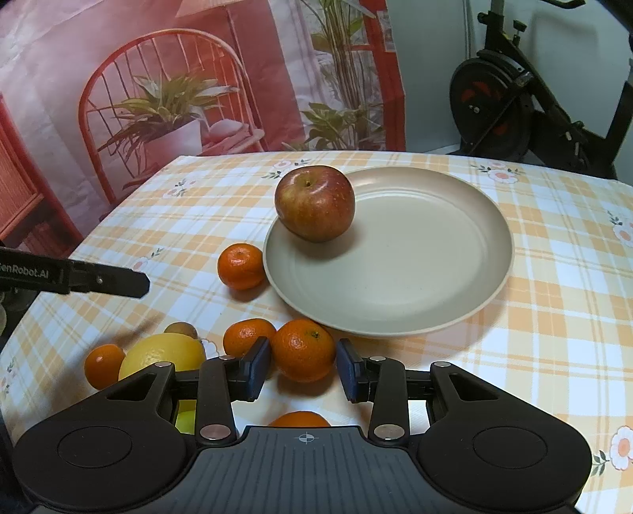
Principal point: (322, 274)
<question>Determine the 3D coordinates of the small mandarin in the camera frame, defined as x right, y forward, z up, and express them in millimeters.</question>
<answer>-156, 185, -70</answer>
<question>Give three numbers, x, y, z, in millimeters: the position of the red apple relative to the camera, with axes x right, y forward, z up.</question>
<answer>8, 216, 54</answer>
